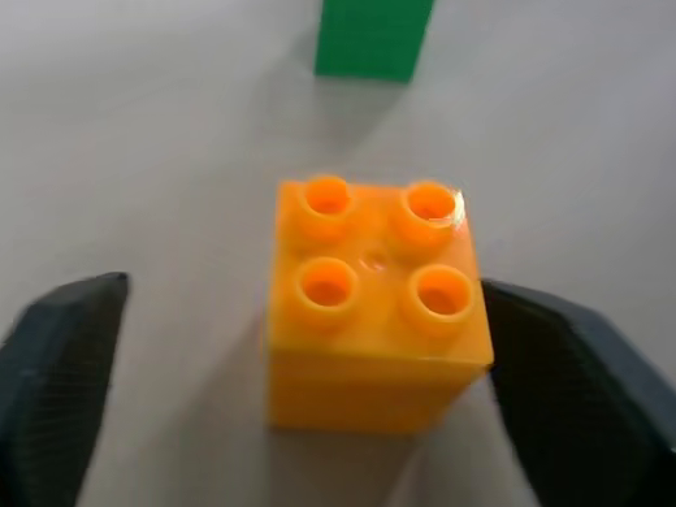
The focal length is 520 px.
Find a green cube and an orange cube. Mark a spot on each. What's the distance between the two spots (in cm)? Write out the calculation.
Green cube: pixel (377, 13), depth ~ 14.5 cm
Orange cube: pixel (380, 306), depth ~ 7.8 cm
Difference across the image ~ 7.9 cm
Depth difference = 14.5 - 7.8 = 6.7 cm
Distance = sqrt(difference across the image**2 + depth difference**2) = sqrt(7.9**2 + 6.7**2) = 10.4 cm
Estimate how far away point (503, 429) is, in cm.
9.5
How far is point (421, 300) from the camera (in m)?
0.078
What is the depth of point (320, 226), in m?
0.082
